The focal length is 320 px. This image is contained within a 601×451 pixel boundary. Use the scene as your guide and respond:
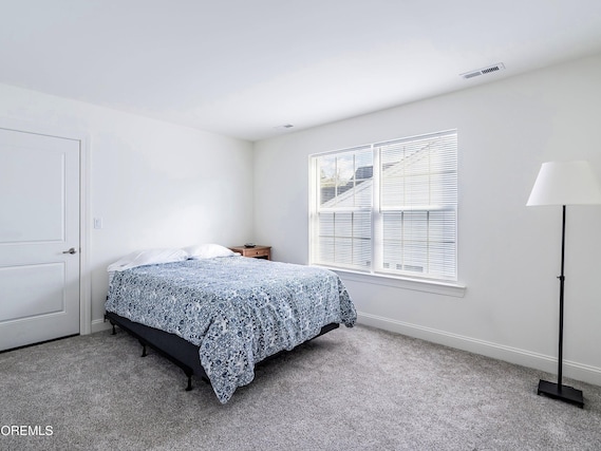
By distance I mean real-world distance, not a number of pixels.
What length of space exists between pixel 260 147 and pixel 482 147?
3044 millimetres

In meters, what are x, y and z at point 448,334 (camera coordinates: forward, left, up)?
(3.18, -1.44, -1.07)

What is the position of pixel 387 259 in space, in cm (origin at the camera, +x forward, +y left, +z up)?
(368, -98, -39)

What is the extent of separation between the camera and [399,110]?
347 centimetres

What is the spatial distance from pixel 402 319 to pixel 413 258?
0.67 meters

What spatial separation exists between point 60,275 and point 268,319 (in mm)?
2386

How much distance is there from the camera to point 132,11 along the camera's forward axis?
1855 mm

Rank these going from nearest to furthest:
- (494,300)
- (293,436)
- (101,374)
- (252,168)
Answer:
(293,436)
(101,374)
(494,300)
(252,168)

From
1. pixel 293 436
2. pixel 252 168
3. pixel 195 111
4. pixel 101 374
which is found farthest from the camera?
pixel 252 168

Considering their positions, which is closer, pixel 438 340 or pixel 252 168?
pixel 438 340

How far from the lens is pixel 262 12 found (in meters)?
1.90

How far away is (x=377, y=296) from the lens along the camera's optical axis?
3.67 meters

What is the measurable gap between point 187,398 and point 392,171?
294 centimetres

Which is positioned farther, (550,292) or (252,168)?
(252,168)

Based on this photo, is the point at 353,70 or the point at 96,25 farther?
the point at 353,70

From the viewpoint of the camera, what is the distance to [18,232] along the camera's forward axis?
291 centimetres

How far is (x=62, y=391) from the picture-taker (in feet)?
7.26

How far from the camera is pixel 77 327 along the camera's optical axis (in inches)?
129

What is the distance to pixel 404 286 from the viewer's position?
3.47 meters

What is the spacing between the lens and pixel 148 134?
3.79m

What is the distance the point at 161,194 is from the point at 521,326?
4.00 m

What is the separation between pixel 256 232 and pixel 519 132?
3.53 m

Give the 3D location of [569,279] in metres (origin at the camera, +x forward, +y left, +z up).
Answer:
(2.58, -2.10, -0.42)
